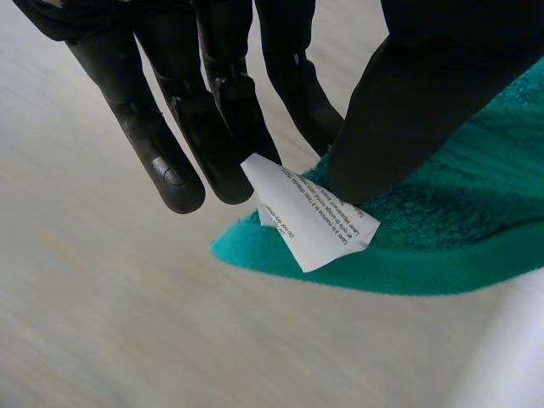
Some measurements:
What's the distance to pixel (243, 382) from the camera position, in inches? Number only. 17.8
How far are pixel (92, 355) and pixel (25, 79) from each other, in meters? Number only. 0.465
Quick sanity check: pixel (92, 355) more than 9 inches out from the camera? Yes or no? Yes.
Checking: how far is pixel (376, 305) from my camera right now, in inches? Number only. 18.5
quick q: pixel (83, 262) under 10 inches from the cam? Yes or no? No.
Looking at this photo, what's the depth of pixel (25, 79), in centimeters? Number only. 55.8
